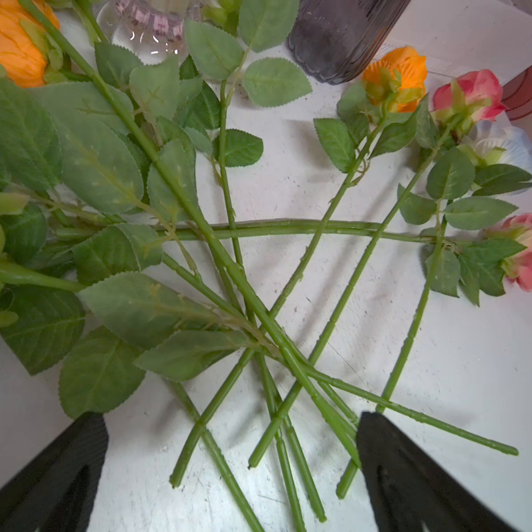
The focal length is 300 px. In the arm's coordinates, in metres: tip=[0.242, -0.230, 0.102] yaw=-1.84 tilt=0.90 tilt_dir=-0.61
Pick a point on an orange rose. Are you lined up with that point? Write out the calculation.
Orange rose: at (1, 39)
Going straight down, the gripper lands at: (168, 409)
Error right in the image ≈ -0.108 m
Error up in the image ≈ 0.168 m
Image right, in the arm's axes = (cos(yaw), sin(yaw)) = (cos(-1.84), sin(-1.84)) = (-0.266, -0.964)
Image up, in the arm's axes = (-sin(yaw), cos(yaw)) = (0.964, -0.266)
Move = error right × image right + error up × image up = -0.108 × (-0.266, -0.964) + 0.168 × (0.964, -0.266) = (0.191, 0.059) m
Goal = tip + move = (0.242, -0.230) + (0.191, 0.059) = (0.433, -0.171) m
Length of the move = √(0.191² + 0.059²) = 0.200 m
Lined up (within 0.02 m)? 0.200 ≥ 0.02, so no
